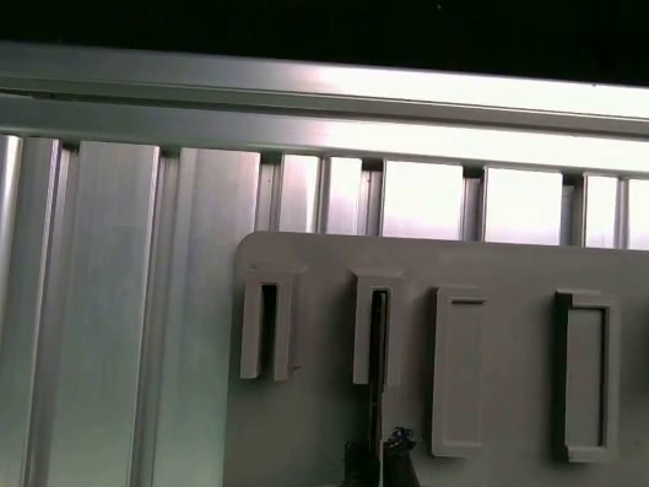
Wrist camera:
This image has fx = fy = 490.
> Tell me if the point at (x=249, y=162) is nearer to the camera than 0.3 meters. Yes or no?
Yes.
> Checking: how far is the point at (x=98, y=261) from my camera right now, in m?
0.189 meters.
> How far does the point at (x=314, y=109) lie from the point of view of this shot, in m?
0.191 meters.
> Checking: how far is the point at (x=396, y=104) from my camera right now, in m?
0.189 meters.
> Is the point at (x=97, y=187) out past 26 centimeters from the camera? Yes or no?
No.
